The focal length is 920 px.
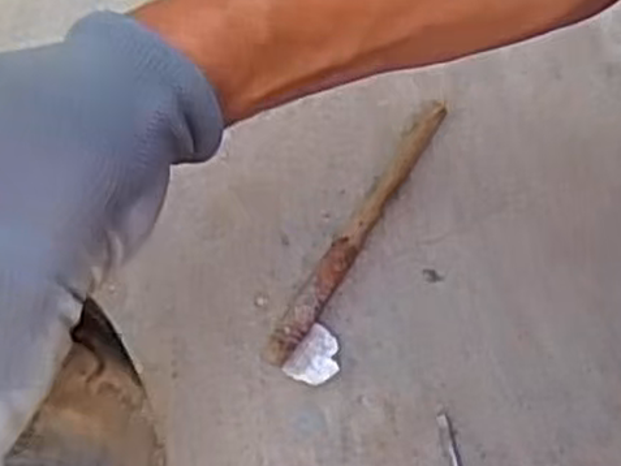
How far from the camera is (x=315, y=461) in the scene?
55.3 cm

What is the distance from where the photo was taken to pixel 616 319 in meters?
0.56

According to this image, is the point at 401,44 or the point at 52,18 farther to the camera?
the point at 52,18

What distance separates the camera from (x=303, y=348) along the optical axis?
1.833 ft

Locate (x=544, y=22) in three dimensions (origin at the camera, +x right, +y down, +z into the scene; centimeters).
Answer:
(9.2, -8.2, 34.8)

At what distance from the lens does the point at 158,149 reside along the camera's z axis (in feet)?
0.89

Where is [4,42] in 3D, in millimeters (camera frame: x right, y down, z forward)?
(-202, -128, 640)

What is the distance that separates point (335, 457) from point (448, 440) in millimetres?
68

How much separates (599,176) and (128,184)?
1.334 ft

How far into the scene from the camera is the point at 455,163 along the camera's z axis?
595 mm

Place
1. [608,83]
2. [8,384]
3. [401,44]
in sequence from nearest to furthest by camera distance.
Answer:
[8,384] < [401,44] < [608,83]

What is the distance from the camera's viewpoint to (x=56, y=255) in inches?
9.31

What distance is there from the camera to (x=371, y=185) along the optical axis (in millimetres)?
595

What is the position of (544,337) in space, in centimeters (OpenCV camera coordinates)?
(14.6, 6.5, 55.9)

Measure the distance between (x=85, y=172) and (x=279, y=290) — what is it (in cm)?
33.8

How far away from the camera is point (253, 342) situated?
57.4 centimetres

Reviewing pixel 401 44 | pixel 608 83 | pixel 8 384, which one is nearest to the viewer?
pixel 8 384

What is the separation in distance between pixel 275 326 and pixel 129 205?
32.2 centimetres

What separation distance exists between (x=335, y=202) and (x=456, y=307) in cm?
10.3

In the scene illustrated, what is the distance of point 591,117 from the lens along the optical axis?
23.56 inches

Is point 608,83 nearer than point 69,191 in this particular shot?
No

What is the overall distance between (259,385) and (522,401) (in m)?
0.16
